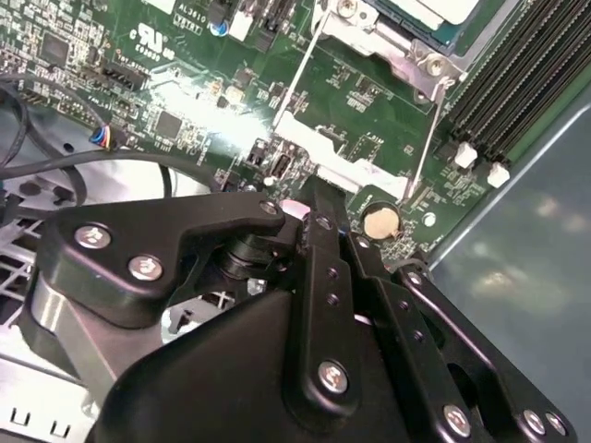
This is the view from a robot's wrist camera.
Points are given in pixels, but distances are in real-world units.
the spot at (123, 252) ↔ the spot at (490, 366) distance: 9.5 cm.
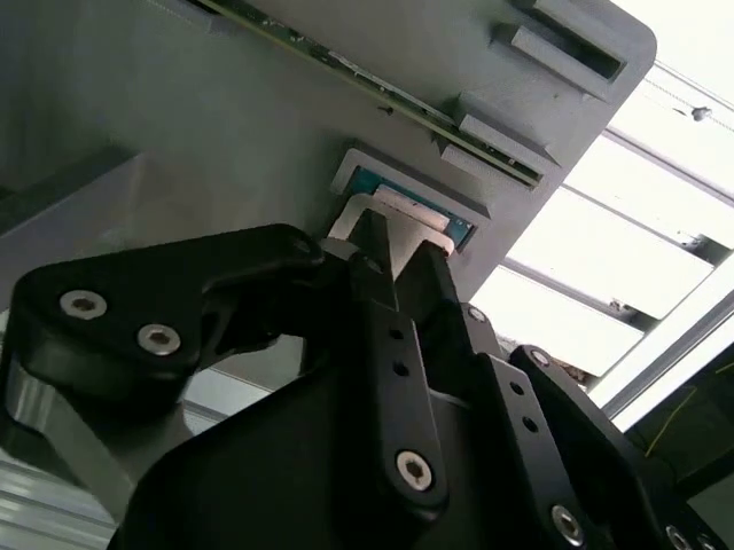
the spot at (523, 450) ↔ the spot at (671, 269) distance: 15.3 cm.
